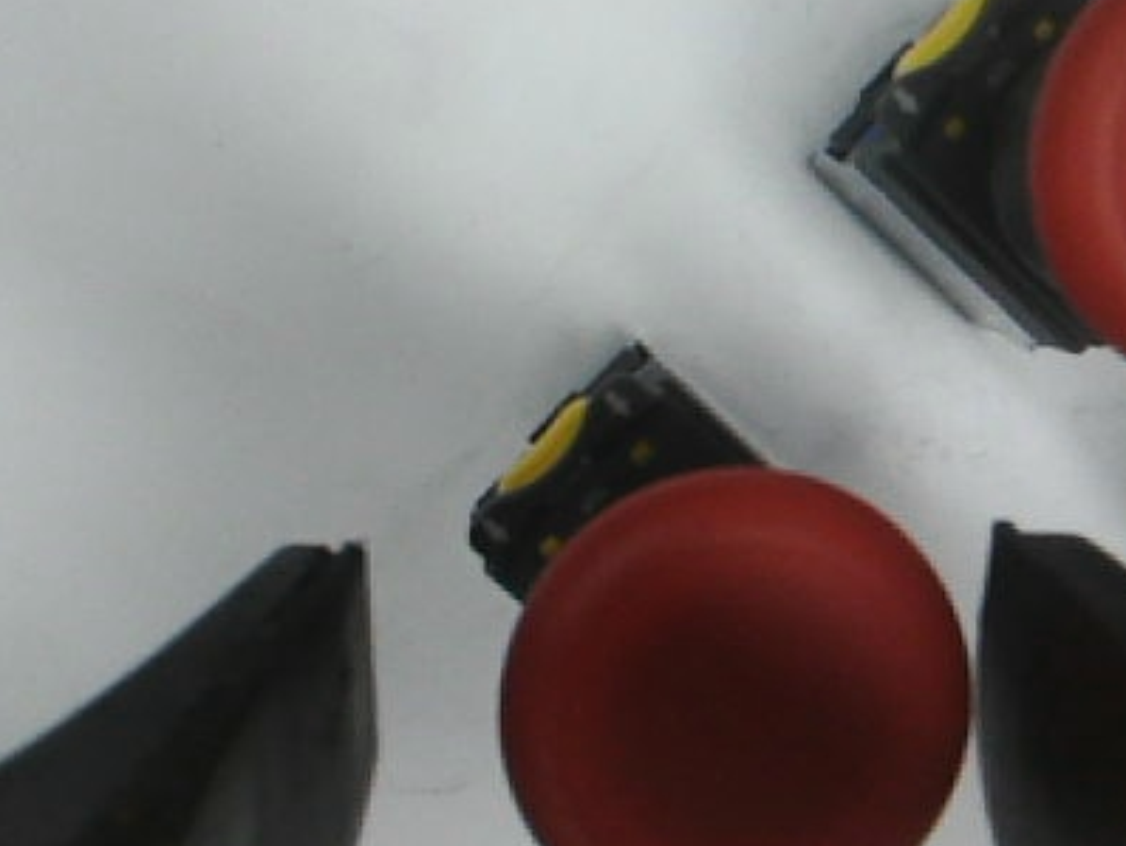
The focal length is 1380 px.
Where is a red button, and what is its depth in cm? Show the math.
Location: (736, 691)
Endpoints: (502, 704), (968, 704)
Size in pixels = 968 − 502 = 466 px
Real size ≈ 3.8 cm
Distance = focal length × real size ÷ size in pixels = 1380 × 3.8 ÷ 466 = 11.3 cm
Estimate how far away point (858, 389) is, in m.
0.186
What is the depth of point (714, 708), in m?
0.109
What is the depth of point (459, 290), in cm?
17.8
